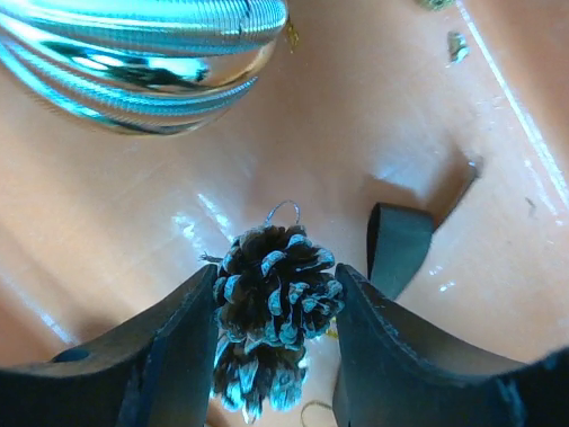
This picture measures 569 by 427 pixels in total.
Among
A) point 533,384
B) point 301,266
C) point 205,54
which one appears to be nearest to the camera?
point 533,384

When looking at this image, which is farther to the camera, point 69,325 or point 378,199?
point 69,325

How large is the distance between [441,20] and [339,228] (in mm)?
83

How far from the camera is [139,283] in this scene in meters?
0.194

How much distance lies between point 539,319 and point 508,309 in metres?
0.014

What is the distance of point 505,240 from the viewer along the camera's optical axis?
0.572ft

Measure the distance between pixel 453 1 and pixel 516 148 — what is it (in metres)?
0.058

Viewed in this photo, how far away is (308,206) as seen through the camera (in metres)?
0.176

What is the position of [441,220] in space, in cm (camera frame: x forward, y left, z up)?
(17.0, -6.0, -0.3)

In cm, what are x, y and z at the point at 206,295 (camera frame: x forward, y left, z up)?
(12.2, 2.2, -2.3)

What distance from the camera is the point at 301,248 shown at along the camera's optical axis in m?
0.145

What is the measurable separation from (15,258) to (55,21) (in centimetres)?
14.8

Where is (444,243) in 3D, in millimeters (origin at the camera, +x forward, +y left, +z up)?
(177, -64, -12)

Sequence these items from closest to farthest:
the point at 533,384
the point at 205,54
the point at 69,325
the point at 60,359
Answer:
1. the point at 533,384
2. the point at 60,359
3. the point at 205,54
4. the point at 69,325

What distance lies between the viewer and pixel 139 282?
19.4 cm

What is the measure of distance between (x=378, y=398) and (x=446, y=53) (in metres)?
0.121

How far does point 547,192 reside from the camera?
165mm

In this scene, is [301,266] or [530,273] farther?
[530,273]

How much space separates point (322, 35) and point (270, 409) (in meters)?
0.168

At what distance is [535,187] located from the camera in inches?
6.52

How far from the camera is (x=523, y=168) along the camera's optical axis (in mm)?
164

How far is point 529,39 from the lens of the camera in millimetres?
151

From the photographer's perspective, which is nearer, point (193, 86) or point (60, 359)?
point (60, 359)
